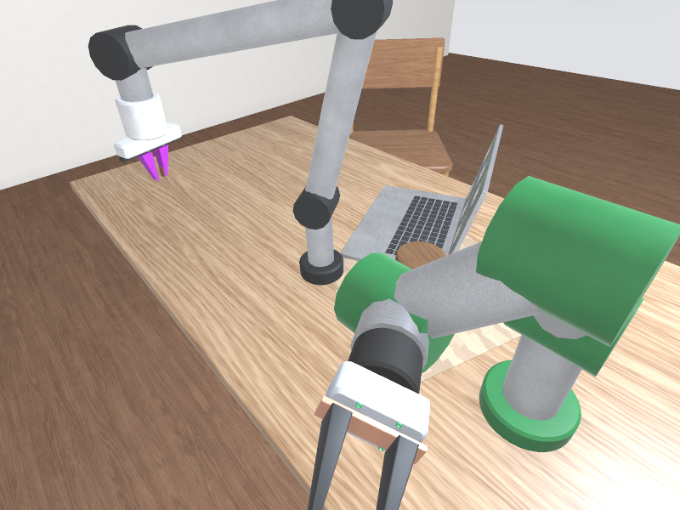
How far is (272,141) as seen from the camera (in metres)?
1.410

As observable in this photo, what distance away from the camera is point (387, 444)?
31.2 centimetres

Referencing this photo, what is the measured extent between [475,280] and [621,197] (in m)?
2.444

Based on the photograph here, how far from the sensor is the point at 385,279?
0.418 metres

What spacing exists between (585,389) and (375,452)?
1.096ft

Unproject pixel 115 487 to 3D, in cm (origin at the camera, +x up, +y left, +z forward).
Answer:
(-64.0, 61.9, 109.8)

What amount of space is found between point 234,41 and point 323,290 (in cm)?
45.1

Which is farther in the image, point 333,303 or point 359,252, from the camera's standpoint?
point 359,252

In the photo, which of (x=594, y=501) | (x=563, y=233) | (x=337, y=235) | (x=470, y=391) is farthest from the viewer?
(x=337, y=235)

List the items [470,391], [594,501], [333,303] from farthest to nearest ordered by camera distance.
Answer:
[333,303] → [470,391] → [594,501]

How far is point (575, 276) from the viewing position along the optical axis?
27.1 centimetres

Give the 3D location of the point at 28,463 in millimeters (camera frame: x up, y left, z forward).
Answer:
(-605, 903, 1156)

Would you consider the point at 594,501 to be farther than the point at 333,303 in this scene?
No

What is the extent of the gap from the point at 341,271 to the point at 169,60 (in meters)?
0.468

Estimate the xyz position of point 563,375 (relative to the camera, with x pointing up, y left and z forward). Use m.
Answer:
(-0.141, -0.261, 0.467)

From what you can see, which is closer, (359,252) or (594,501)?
(594,501)

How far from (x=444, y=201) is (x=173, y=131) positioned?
2.121ft

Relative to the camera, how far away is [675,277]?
791 millimetres

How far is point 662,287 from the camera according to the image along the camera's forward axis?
0.769m

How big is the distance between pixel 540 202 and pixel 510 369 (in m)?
0.321

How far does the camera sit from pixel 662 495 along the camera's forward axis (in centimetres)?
48.2

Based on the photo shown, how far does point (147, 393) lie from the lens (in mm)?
1331

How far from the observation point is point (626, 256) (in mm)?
254
